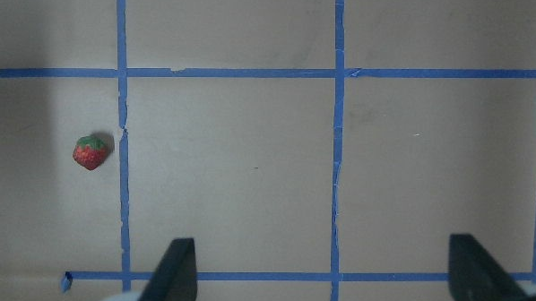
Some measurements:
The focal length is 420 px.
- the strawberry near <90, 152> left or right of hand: Left
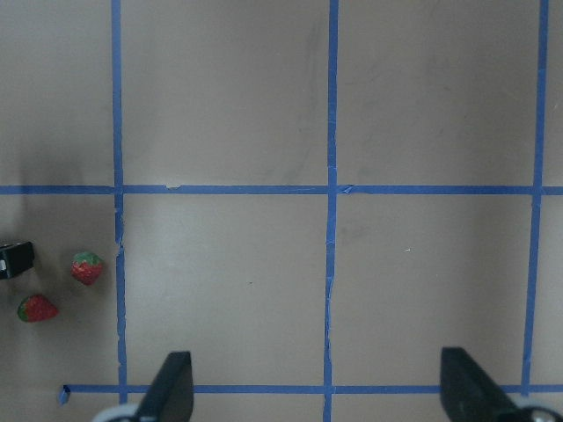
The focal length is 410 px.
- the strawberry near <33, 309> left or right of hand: Left
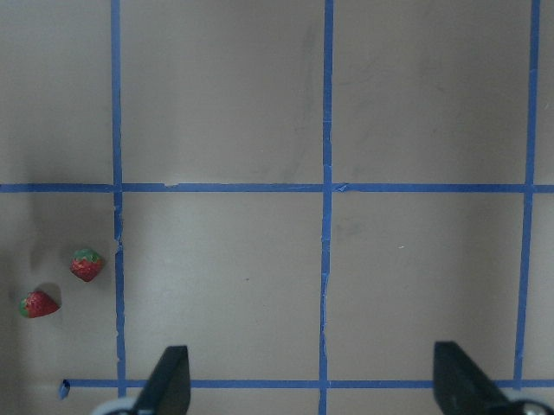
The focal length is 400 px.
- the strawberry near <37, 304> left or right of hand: Left
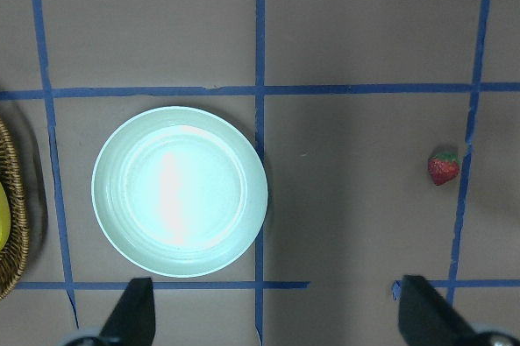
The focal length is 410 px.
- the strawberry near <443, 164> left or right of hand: Right
